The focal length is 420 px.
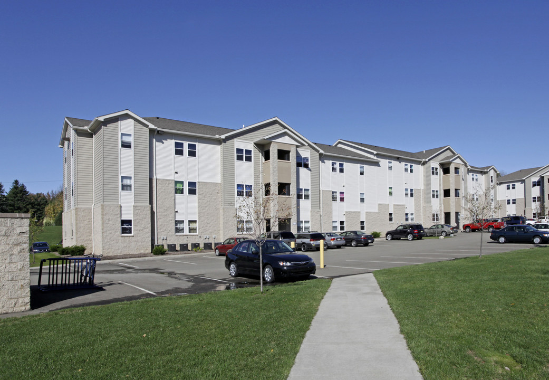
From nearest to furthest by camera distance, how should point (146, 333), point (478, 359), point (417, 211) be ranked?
point (478, 359)
point (146, 333)
point (417, 211)

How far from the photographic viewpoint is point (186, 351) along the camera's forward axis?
6.05 m

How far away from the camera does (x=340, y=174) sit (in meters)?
46.5

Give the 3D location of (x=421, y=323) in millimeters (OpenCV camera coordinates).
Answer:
(2591, 2355, 7383)

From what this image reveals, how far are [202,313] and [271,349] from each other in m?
2.87

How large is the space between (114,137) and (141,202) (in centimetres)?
509

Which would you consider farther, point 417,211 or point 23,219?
point 417,211

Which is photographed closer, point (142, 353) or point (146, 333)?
point (142, 353)

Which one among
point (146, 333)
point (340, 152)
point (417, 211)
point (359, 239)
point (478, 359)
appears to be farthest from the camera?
point (417, 211)

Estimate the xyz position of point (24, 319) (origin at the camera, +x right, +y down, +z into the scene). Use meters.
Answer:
(-5.13, 2.65, 8.61)

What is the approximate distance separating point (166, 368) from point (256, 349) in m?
1.35

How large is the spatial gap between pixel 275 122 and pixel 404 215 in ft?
77.2

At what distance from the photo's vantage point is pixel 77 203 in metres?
31.9

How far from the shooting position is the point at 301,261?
48.1 ft

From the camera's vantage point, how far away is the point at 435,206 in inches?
2293

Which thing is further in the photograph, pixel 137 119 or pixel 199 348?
pixel 137 119

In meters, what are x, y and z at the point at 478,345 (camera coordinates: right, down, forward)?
(2.91, 2.22, 5.97)

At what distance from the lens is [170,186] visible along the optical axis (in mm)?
33375

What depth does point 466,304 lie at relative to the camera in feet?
28.5

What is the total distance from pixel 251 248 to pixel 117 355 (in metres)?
10.0

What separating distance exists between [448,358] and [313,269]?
30.9 ft

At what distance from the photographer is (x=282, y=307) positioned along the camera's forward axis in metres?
9.17

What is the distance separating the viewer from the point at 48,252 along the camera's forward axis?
3919 cm
